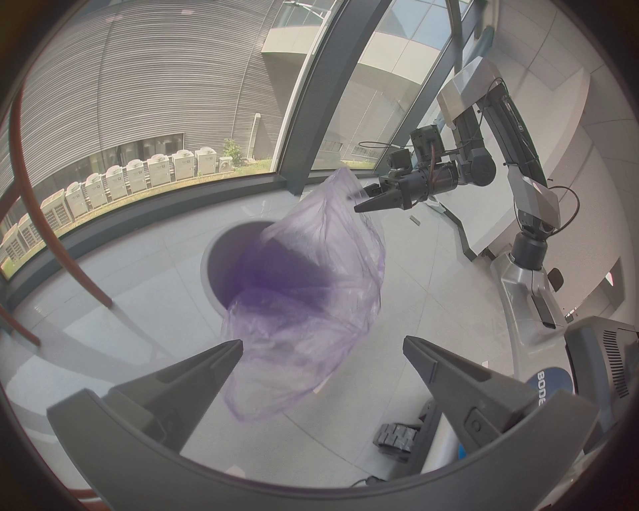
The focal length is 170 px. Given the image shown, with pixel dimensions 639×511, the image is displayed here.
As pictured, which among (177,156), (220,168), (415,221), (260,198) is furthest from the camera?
(415,221)

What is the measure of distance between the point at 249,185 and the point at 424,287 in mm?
989

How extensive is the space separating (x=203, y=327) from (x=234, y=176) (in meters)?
0.659

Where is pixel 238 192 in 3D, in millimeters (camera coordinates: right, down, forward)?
(-351, -276, 690)

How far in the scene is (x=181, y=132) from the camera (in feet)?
1.333

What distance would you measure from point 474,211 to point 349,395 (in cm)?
295.8

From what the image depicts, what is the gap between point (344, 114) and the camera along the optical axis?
90.3 centimetres

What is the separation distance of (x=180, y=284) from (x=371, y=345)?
587 mm

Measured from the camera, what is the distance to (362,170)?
1.635 metres

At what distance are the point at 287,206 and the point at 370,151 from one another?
1234mm

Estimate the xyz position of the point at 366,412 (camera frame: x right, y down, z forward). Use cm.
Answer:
(12.5, 41.0, 34.5)

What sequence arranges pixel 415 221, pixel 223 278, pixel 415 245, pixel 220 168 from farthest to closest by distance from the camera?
pixel 415 221 > pixel 415 245 > pixel 220 168 > pixel 223 278

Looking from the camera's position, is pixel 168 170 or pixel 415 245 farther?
pixel 415 245

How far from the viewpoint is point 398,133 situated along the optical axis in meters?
1.539

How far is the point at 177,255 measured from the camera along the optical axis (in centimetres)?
43.4

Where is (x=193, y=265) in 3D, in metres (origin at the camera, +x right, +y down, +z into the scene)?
(-0.367, 0.030, 0.438)

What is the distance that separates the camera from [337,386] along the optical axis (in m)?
0.376

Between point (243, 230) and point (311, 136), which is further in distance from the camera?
point (311, 136)

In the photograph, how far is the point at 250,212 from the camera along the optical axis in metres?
0.678

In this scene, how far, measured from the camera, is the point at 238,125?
21.52 inches

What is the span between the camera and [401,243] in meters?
1.015

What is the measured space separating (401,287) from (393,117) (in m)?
1.612
